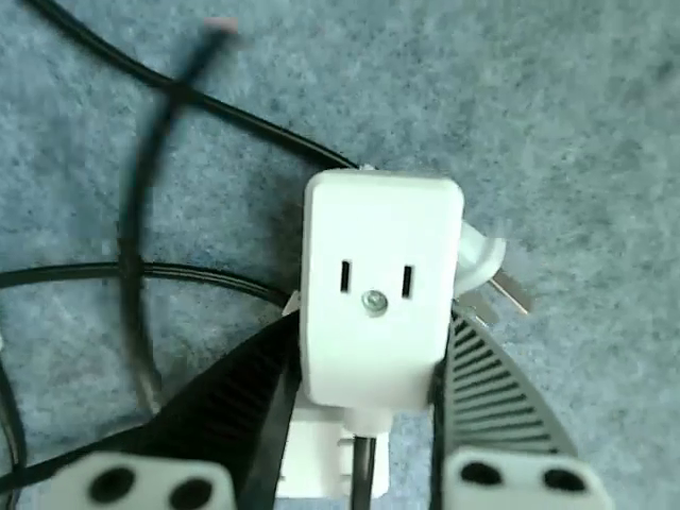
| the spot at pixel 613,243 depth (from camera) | 119 mm |
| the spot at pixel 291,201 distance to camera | 114 mm |
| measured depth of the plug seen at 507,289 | 123 mm |
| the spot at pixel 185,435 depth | 85 mm |
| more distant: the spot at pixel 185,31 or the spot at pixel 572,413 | the spot at pixel 572,413 |
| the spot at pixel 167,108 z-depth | 106 mm |
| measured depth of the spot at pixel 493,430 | 85 mm |
